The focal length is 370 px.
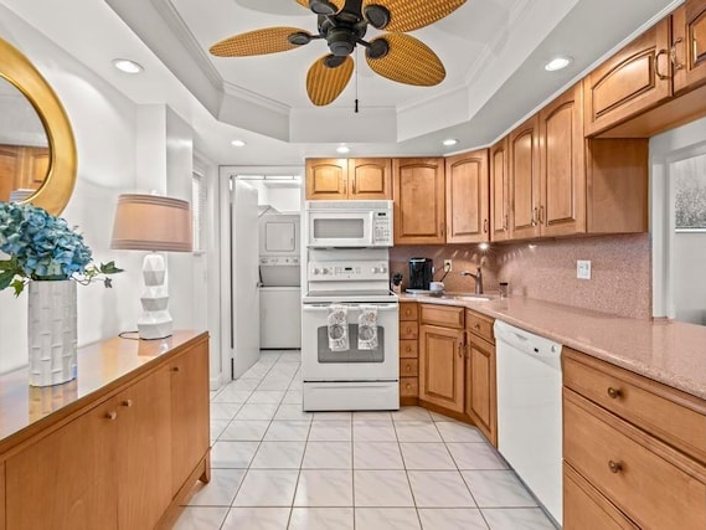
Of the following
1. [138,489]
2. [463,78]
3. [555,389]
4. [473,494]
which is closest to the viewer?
[138,489]

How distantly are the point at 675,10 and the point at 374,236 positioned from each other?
220 centimetres

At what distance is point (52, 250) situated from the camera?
113 cm

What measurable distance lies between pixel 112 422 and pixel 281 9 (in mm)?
1877

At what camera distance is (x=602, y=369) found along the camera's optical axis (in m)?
1.31

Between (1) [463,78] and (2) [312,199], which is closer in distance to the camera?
(1) [463,78]

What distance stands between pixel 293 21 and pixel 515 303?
2.21 metres

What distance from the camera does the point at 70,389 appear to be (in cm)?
115

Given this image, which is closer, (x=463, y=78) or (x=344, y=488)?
(x=344, y=488)

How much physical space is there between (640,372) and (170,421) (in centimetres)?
175

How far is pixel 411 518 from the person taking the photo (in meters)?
1.75

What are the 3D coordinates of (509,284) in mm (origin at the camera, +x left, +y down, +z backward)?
(-1333, 170, -3217)

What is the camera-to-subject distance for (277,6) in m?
1.75

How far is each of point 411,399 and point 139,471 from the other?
2.13 m

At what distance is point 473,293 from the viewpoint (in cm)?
345

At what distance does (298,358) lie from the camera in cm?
459

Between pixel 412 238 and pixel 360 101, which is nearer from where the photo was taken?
pixel 360 101

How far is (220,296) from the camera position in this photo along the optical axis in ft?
11.7

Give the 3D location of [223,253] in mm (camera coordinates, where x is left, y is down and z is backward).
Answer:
(1245, -107, -3579)

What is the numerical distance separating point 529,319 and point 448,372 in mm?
1045

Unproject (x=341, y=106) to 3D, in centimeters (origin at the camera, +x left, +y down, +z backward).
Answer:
(9, -123, -288)

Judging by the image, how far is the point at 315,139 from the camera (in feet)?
9.72

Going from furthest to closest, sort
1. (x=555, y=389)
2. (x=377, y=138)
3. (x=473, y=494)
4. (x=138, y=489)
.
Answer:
(x=377, y=138), (x=473, y=494), (x=555, y=389), (x=138, y=489)
